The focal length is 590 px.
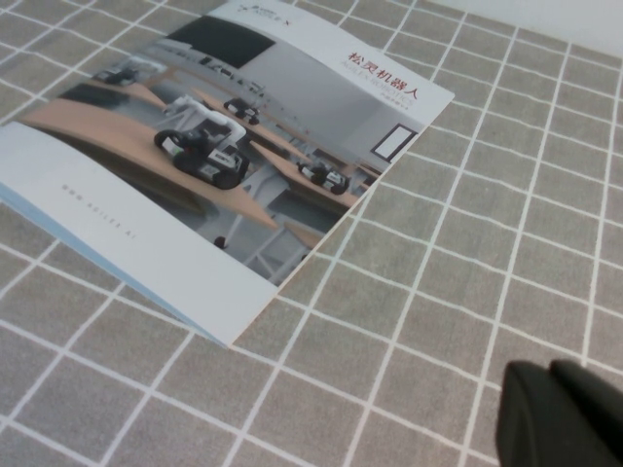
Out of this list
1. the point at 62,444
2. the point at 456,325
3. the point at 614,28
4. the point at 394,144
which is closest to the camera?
the point at 62,444

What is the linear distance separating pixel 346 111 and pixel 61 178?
7.71 inches

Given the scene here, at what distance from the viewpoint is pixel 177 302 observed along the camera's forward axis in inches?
11.96

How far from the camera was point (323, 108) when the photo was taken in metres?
0.420

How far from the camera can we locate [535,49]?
1.681ft

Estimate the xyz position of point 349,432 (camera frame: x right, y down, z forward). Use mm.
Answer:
(19, 85, 271)

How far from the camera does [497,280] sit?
0.341 m

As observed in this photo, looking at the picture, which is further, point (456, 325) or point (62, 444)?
point (456, 325)

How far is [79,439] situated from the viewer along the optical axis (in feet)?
0.839

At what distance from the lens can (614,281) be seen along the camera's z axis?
35.1cm

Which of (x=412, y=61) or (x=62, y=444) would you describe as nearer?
(x=62, y=444)

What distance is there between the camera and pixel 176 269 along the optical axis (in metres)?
0.315

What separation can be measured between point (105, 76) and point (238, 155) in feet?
0.388

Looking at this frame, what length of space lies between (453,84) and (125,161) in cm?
26.0

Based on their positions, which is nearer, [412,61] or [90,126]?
[90,126]

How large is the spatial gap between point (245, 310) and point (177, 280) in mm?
40

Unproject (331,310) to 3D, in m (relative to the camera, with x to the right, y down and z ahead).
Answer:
(0.012, 0.034, 0.313)

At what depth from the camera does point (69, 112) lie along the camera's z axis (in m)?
0.379

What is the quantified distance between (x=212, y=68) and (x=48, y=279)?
0.199m

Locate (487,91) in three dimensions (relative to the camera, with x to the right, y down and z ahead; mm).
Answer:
(139, -120, 463)

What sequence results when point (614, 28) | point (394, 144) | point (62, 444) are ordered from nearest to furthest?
1. point (62, 444)
2. point (394, 144)
3. point (614, 28)

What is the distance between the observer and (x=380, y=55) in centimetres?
47.5

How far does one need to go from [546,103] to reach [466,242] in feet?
0.577
